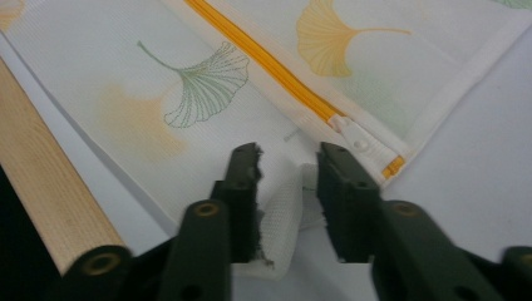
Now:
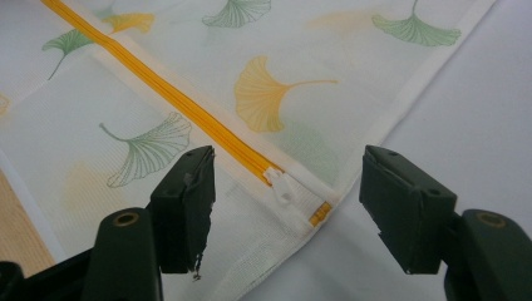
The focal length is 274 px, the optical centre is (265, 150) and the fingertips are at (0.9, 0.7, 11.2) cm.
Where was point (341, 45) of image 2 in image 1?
out of view
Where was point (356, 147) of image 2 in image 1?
[429, 105]
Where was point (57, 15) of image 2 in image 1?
out of view
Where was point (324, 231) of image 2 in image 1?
[396, 185]
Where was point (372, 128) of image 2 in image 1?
[444, 88]
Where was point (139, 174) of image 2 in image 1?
[201, 117]
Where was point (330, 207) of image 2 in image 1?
[403, 162]
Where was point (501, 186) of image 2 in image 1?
out of view
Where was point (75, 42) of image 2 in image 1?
out of view
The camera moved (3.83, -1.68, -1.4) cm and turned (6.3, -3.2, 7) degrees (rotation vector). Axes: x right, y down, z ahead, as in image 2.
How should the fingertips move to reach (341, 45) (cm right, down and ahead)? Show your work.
Match in image 1: out of view, so can't triangulate
Estimated depth ≈ 18.7 cm
Right of the camera = (x − centre x) × depth ÷ focal length = (341 − 265) × 18.7 ÷ 274 = 5.2 cm
Down from the camera = (y − centre y) × depth ÷ focal length = (45 − 150) × 18.7 ÷ 274 = -7.2 cm
Offset = (right, down, depth) − fingertips = (5.2, -7.2, 18.7) − (0.9, 0.7, 11.2) = (4.3, -7.9, 7.5) cm
Between the fingers? no
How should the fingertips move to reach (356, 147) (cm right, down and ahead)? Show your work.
Match in image 1: (429, 105)
Lens distortion: small
Corrected for the turn = (429, 105) rotated by (-6.3, 3.2, -7) degrees = (443, 114)
Shift in x = 443 − 356 = 87 px
Pixels from centre = 443 − 265 = 178 px
Depth = (focal length × move right − pixels from centre × move ahead) ÷ shift = (274 × 3.83 − 178 × (-1.4)) ÷ 87 = (1049.42 − (-249.2)) ÷ 87 = 1298.62 ÷ 87 = 14.9 cm
Right of the camera = (x − centre x) × depth ÷ focal length = (356 − 265) × 14.9 ÷ 274 = 4.9 cm
Down from the camera = (y − centre y) × depth ÷ focal length = (147 − 150) × 14.9 ÷ 274 = -0.2 cm
Offset = (right, down, depth) − fingertips = (4.9, -0.2, 14.9) − (0.9, 0.7, 11.2) = (4.0, -0.9, 3.7) cm
Between the fingers? no
